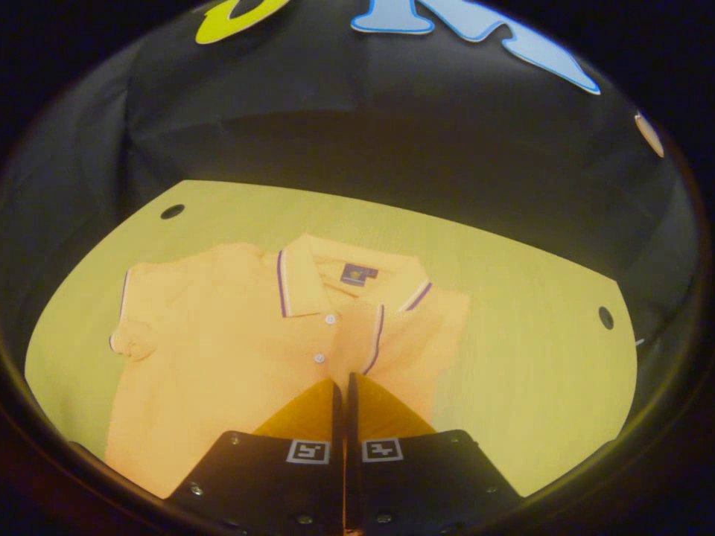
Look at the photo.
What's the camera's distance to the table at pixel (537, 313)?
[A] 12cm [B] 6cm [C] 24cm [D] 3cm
[C]
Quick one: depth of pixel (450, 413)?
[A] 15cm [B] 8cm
[A]
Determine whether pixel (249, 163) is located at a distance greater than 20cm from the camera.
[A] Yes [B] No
[A]
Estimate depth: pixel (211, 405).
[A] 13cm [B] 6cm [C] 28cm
[A]
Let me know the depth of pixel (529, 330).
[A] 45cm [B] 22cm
[B]
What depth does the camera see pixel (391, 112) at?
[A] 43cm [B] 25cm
[B]
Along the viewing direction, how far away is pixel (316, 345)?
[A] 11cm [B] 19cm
[B]
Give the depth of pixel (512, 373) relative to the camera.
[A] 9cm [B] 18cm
[B]
